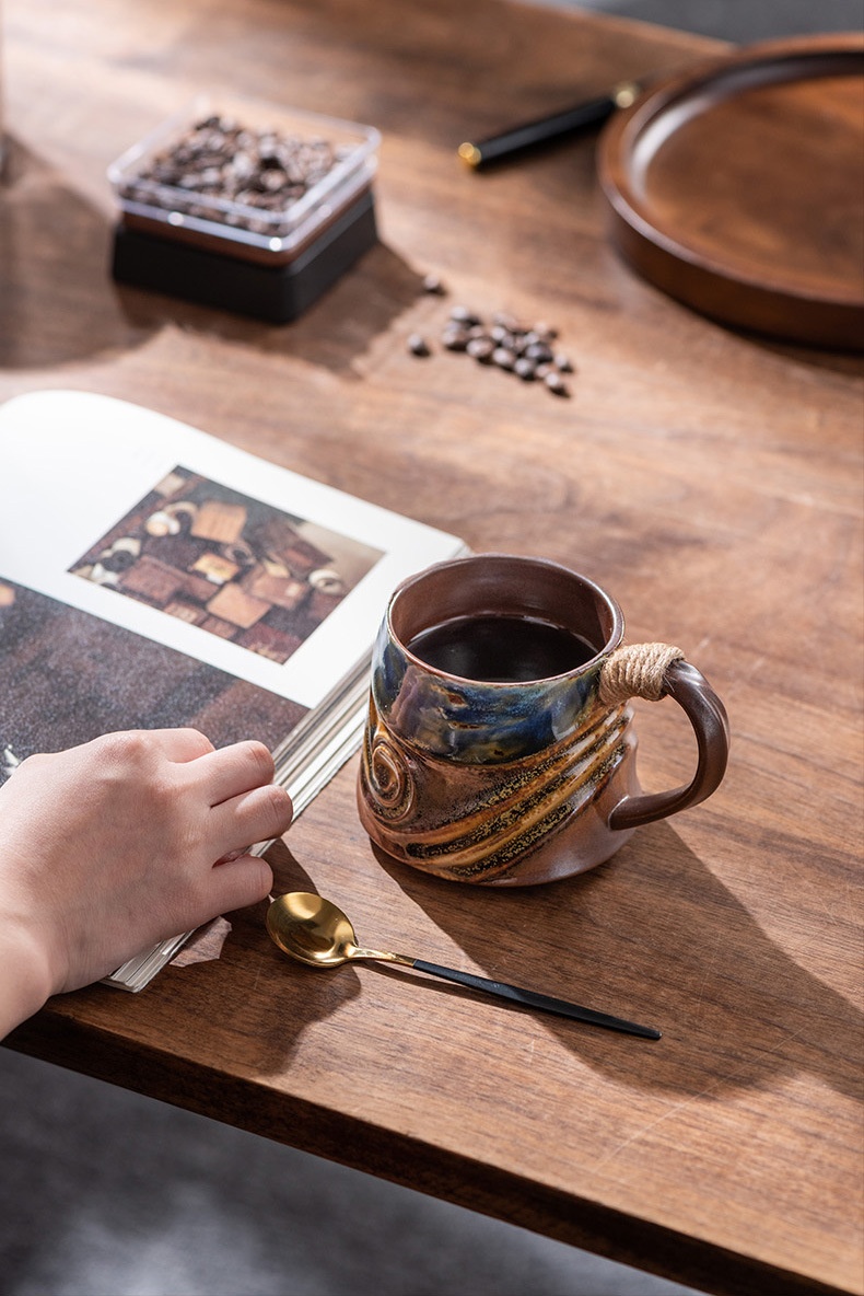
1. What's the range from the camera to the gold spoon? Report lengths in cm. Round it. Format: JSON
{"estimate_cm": 71}
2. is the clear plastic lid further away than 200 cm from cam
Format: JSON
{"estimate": false}
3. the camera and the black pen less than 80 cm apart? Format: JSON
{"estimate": false}
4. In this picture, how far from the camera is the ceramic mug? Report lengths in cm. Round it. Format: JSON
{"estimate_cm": 69}
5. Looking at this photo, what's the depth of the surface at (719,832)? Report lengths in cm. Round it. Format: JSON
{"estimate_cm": 76}
